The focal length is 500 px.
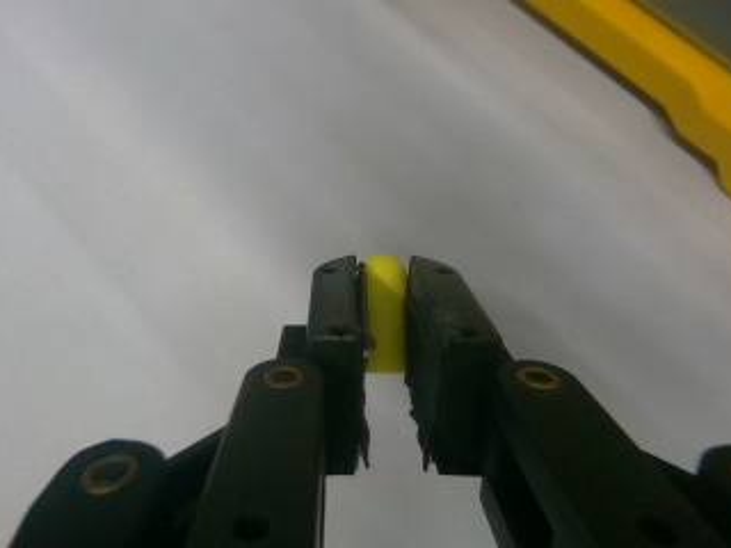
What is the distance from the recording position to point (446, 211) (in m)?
0.177

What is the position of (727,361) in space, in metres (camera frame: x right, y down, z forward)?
(0.118, 0.029, 0.169)

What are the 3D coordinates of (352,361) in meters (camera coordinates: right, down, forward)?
(-0.002, 0.014, 0.078)

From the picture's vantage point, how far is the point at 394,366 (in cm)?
10.0

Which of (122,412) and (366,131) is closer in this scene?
(122,412)

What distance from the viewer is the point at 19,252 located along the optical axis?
0.563 feet

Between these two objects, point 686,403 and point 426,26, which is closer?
point 686,403

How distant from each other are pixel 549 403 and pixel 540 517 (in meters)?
0.014

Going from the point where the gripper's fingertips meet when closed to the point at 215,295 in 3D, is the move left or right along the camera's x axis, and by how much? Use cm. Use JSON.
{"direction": "left", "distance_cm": 5.4}

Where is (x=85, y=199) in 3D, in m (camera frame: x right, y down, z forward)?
(-0.103, -0.027, 0.176)

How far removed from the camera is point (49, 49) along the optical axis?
0.188 m

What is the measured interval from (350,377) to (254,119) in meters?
0.134

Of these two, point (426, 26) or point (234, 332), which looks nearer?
point (234, 332)

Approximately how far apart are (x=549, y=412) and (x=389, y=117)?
0.141 meters

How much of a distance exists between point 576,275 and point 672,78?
2.71 inches

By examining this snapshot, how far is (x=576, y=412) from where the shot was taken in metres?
0.065

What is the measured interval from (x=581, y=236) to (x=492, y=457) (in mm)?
123

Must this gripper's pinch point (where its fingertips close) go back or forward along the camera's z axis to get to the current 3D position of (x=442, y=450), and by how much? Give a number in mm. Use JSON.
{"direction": "back", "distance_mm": 33}

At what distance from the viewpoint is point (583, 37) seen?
0.580 ft

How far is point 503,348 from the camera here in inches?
3.15

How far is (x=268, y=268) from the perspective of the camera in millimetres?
172

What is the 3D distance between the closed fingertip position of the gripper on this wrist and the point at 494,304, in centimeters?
7.2

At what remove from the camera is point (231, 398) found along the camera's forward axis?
16.4 cm

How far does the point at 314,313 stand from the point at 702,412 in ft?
0.481

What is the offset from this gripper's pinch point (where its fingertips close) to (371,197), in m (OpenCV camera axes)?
(0.001, -0.034, 0.065)
